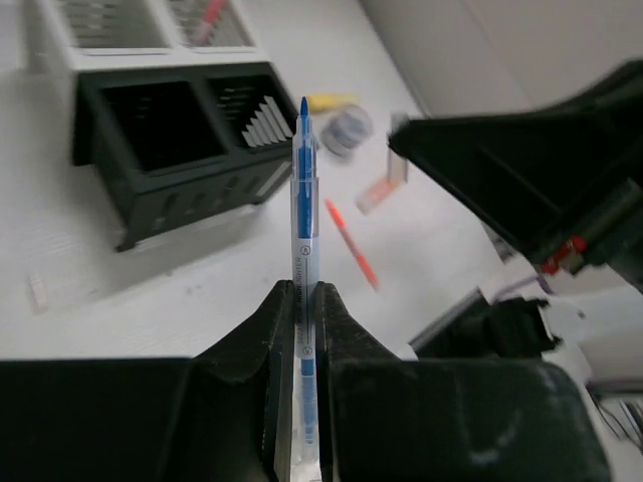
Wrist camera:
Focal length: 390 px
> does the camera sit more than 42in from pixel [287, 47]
nope
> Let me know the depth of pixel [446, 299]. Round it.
24in
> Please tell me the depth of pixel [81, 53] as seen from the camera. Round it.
12in
